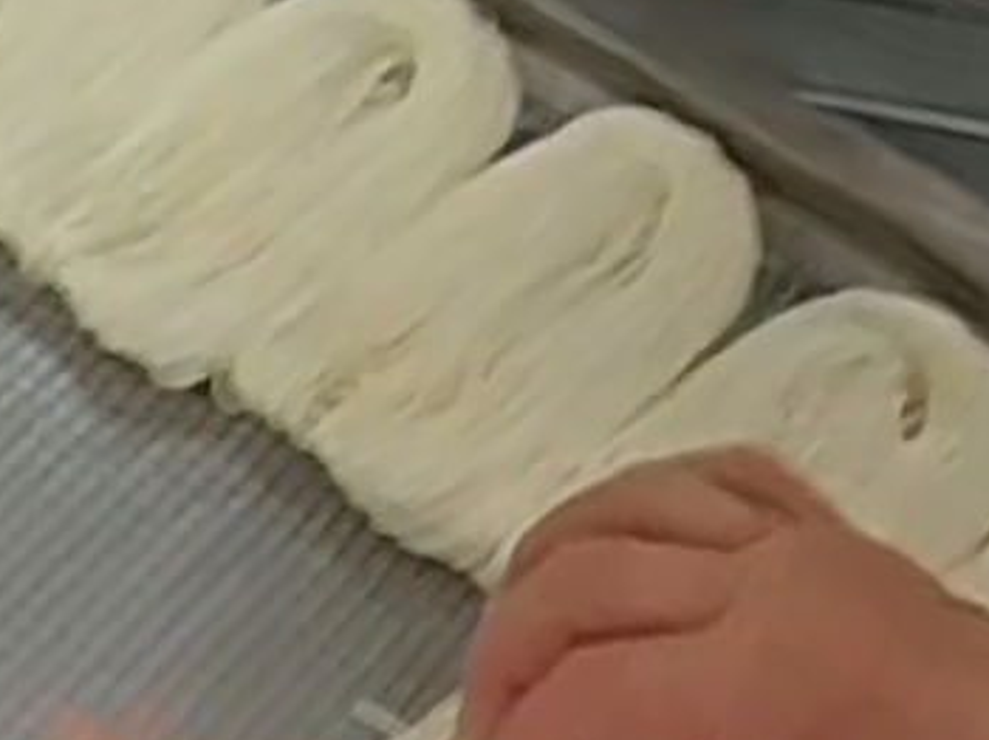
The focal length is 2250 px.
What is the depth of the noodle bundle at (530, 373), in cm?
57.6
